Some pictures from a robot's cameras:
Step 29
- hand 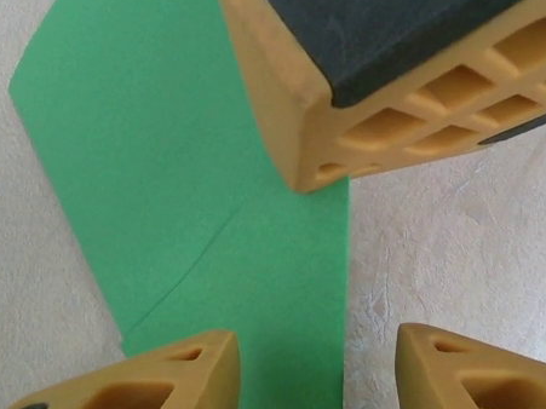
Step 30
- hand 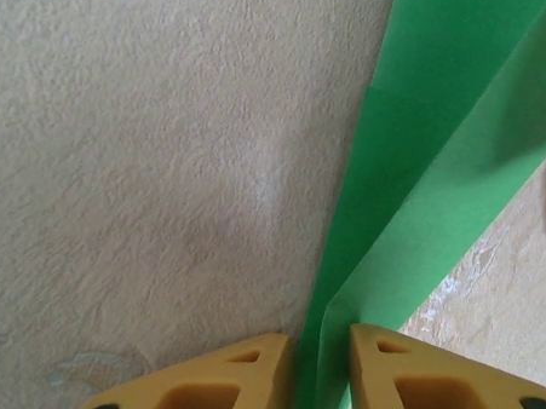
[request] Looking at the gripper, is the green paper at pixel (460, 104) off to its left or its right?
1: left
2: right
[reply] 2: right
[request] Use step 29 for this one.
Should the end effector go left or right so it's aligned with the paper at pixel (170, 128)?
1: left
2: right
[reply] 1: left
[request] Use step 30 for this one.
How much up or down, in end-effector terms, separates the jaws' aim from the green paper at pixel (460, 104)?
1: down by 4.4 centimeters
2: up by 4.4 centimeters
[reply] 2: up by 4.4 centimeters
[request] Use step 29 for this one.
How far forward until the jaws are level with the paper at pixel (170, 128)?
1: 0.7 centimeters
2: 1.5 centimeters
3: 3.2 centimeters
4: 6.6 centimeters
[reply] 4: 6.6 centimeters
